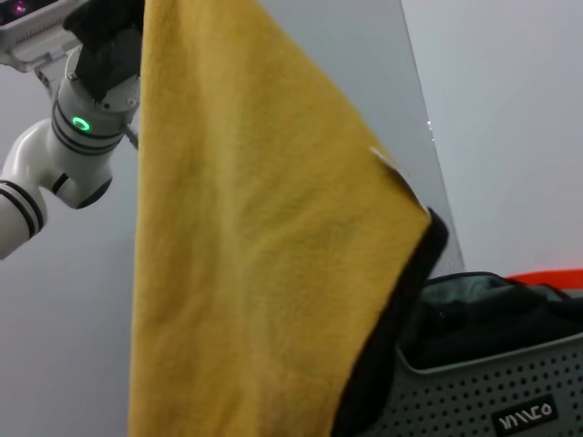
Give the 3D distance separating pixel [425, 201] and pixel [92, 295].
1) 493 millimeters
2) 210 millimeters
3) 322 millimeters
1)

Depth check: which is nearer the camera, pixel [88, 312] or pixel [427, 96]?
1) pixel [427, 96]
2) pixel [88, 312]
2)

Need depth of pixel [49, 341] from the camera.
1) 1327 millimeters
2) 697 millimeters
2)

